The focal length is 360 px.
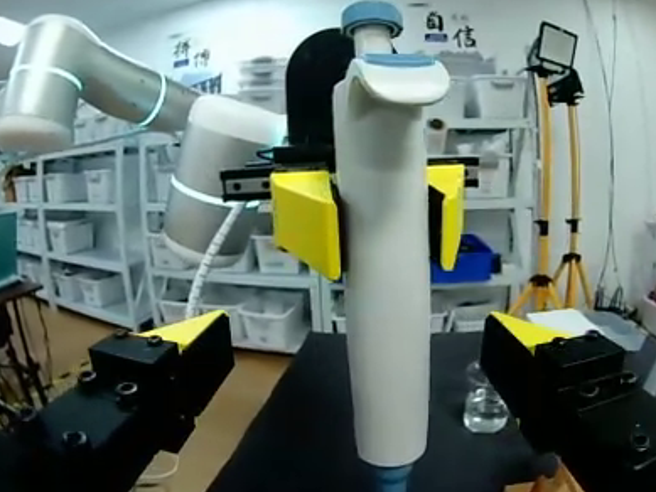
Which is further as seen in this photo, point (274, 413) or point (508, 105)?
point (508, 105)

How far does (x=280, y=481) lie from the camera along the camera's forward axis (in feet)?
1.089

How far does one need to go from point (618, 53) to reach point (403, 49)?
175.1 cm

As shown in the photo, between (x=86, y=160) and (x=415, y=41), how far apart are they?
2.990 m

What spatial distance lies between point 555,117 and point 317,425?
7.926 feet

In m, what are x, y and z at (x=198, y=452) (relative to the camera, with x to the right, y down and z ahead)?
(-0.557, 0.888, 1.254)

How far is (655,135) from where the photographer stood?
1.781 meters

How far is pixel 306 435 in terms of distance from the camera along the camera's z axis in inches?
16.41

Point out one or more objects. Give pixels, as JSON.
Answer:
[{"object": "pipette", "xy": [387, 287]}]

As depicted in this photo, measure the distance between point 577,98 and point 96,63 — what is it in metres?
2.112

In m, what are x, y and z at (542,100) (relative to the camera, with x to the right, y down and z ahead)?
(1.073, -0.704, 1.440)

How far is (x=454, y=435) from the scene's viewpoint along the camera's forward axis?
15.20 inches

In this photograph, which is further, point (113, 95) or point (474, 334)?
point (474, 334)

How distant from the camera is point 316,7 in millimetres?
2157

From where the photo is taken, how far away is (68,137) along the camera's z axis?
375 mm

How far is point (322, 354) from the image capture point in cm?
64.8

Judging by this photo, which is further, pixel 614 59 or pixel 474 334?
pixel 614 59

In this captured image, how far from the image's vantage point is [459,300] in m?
2.168
